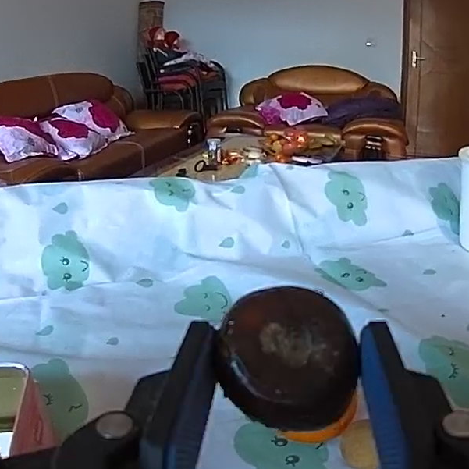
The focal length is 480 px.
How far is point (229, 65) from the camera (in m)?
4.439
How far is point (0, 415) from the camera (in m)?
0.202
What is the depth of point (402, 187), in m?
0.512
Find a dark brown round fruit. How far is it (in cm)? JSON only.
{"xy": [289, 356], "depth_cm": 10.7}
